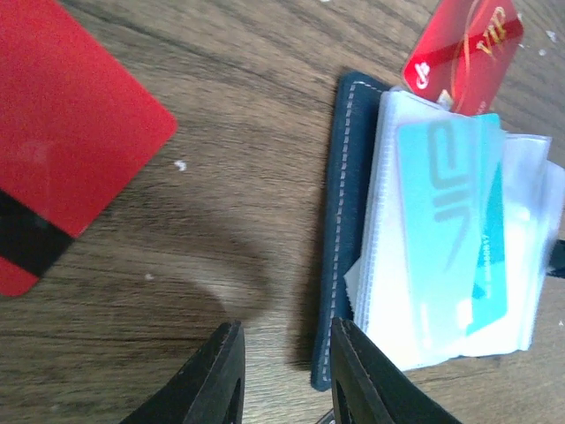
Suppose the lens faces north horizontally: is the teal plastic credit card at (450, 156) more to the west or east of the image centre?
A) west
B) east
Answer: B
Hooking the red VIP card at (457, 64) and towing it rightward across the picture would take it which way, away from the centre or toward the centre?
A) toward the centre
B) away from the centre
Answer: B
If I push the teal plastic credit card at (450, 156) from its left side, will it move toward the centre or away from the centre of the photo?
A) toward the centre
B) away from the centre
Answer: B
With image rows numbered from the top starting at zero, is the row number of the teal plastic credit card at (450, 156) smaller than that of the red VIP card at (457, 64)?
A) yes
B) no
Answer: B
